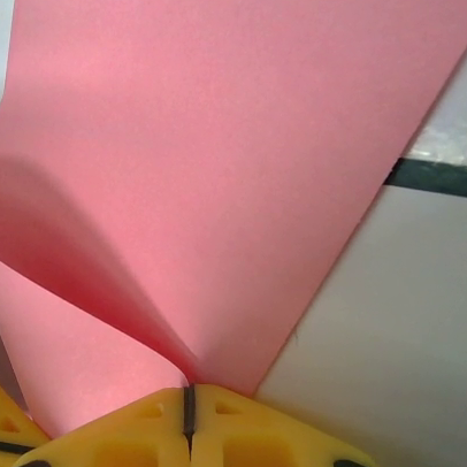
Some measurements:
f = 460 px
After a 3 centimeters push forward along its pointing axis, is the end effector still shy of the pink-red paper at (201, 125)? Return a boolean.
false
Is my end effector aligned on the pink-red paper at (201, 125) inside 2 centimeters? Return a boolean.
false
